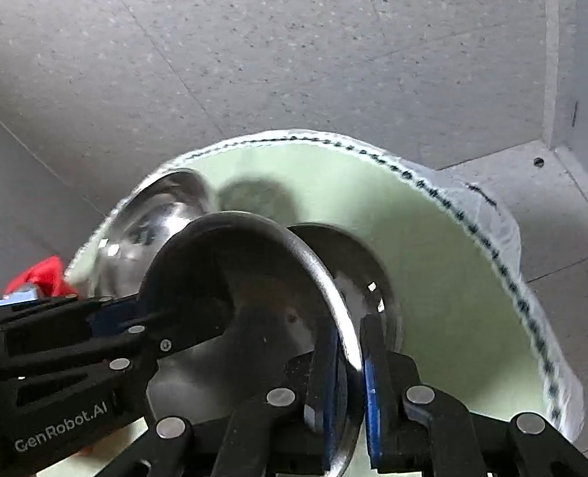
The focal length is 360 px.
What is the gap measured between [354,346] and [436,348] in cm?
7.7

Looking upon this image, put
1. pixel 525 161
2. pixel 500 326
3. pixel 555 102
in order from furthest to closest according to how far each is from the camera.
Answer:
pixel 525 161
pixel 555 102
pixel 500 326

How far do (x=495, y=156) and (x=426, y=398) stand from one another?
1.238 metres

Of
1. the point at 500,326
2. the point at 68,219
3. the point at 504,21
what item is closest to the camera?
the point at 500,326

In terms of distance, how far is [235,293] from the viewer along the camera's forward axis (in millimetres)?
162

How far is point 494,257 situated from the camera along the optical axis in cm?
16.0

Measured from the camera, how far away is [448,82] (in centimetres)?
89.4

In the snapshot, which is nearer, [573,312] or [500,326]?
[500,326]

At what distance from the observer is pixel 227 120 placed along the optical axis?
3.287 feet

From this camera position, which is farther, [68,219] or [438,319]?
[68,219]

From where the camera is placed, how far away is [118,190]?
3.956 feet

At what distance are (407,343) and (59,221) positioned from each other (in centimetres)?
136.5

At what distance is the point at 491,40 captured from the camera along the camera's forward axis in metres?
0.768

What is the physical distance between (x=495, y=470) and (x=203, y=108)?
104.0 cm

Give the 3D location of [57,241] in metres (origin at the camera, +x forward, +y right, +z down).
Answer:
(1.136, -0.902, 0.011)

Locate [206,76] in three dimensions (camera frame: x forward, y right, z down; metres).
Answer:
(0.872, -0.244, -0.431)

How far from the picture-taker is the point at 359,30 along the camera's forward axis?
0.776m

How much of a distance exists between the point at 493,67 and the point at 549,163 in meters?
0.401

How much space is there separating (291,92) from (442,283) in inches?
34.59

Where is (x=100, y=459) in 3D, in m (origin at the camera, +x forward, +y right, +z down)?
(0.208, -0.157, 0.168)

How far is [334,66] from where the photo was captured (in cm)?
86.7

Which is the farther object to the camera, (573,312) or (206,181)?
(573,312)

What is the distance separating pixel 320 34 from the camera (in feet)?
2.584
